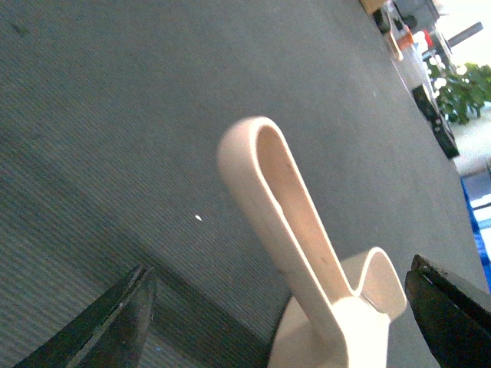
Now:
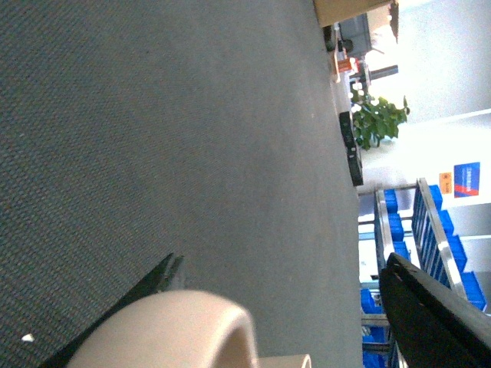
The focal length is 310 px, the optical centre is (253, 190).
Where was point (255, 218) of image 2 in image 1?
[329, 176]
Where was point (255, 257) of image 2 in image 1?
[335, 204]
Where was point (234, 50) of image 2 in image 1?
[283, 54]
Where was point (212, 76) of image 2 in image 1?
[270, 75]
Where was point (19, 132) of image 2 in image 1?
[172, 117]
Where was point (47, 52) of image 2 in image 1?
[175, 77]
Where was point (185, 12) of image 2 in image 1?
[241, 37]
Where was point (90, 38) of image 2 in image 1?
[192, 66]
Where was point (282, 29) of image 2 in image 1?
[325, 27]
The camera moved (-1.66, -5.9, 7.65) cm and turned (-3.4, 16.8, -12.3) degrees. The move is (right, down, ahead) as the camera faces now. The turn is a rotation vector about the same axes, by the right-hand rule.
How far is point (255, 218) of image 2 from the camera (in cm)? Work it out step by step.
Same point in image 1: (329, 176)
Lens distortion: small
Without the rotation = (329, 176) rotated by (3.4, -16.8, 12.3) degrees = (241, 165)
Shift in y = 165 - 218 = -53 px
Pixels from centre = 165 - 190 = -25 px
Depth = (focal length * move down - pixels from centre * move ahead) / shift = (310 * (-5.9) - (-25) * 7.65) / (-53) = (-1829 - (-191.25)) / (-53) = -1637.75 / (-53) = 30.9 cm
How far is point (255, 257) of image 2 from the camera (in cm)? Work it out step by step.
Same point in image 1: (335, 204)
Lens distortion: small
Without the rotation = (335, 204) rotated by (3.4, -16.8, 12.3) degrees = (240, 192)
Shift in y = 192 - 257 = -65 px
Pixels from centre = 192 - 190 = 2 px
Depth = (focal length * move down - pixels from centre * move ahead) / shift = (310 * (-5.9) - 2 * 7.65) / (-65) = (-1829 - 15.3) / (-65) = -1844.3 / (-65) = 28.4 cm
